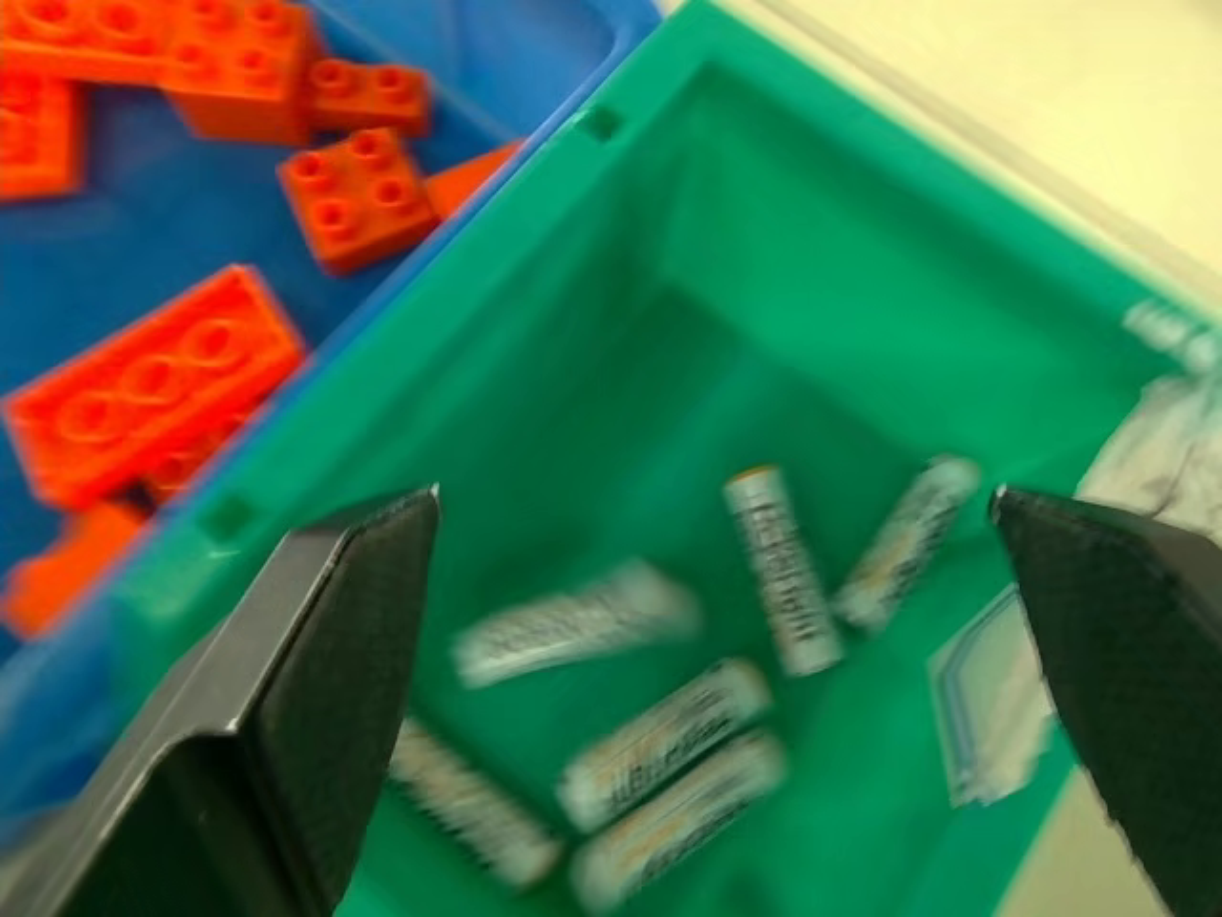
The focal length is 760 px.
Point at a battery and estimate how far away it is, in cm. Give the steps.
Position in the image: (795, 602)
Endpoints: (750, 469), (818, 670)
Size in pixels = sqrt((818 - 750)**2 + (670 - 469)**2) = 212 px
True size ~ 5.1 cm
Distance = focal length * true size / size in pixels = 760 * 5.1 / 212 = 18.3 cm
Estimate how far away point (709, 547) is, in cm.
19.0
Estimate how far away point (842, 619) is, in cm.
18.7
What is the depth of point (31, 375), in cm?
18.2
